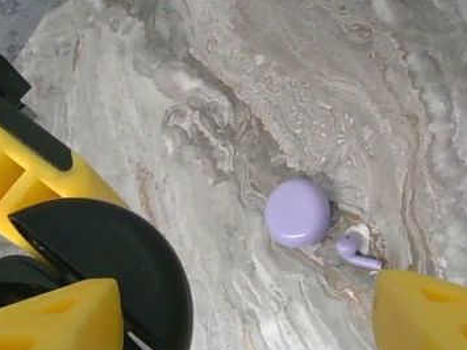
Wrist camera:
Is more or less of the lid seen at <101, 267> found on the photo's left half than on its right half?
=> more
If the lid seen at <101, 267> is dragged toward the lavender earbud seen at <354, 248>, which side of the lid seen at <101, 267> leads, right or left?
=> right
If the lid seen at <101, 267> were put where the lavender earbud seen at <354, 248> is and the lavender earbud seen at <354, 248> where the lid seen at <101, 267> is, would the lavender earbud seen at <354, 248> be moving away from the camera?
=> no
